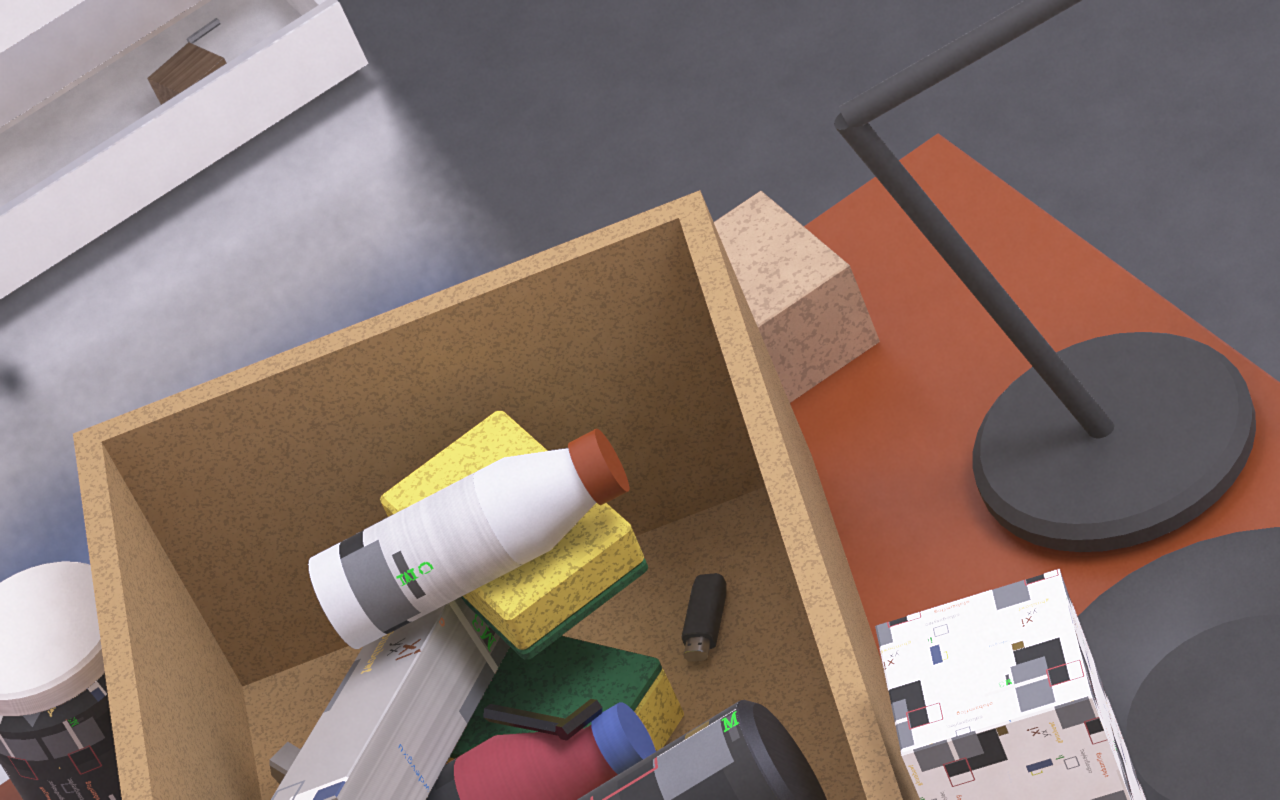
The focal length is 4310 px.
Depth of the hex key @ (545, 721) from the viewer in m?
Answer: ~1.81 m
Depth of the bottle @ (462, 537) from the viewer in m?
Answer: ~1.82 m
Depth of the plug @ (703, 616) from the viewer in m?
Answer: ~1.94 m
